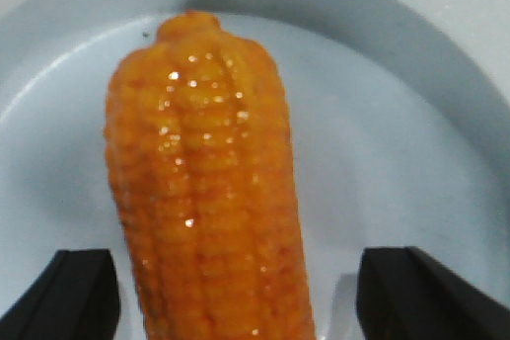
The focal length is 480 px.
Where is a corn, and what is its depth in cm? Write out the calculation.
Location: (196, 131)
Edge pixels: (122, 225), (296, 202)
Apparent size = sqrt((296 - 122)**2 + (225 - 202)**2) = 176 px
Actual size ~ 3.9 cm
Depth = focal length * actual size / apparent size = 480 * 3.9 / 176 = 10.6 cm
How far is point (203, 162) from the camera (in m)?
0.097
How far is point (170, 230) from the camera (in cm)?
10.0
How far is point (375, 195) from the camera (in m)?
0.137
